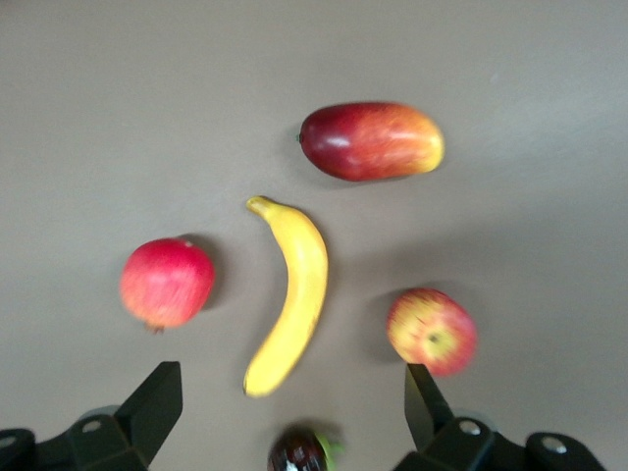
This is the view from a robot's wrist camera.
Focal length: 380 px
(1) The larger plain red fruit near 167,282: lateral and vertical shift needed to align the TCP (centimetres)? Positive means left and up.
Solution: +11.3, +1.4
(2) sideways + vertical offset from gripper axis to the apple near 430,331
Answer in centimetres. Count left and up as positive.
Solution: -10.3, -2.6
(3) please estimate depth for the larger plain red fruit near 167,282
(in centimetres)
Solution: 31.1
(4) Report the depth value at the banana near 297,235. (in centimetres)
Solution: 33.9
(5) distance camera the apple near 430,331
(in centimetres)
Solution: 31.3
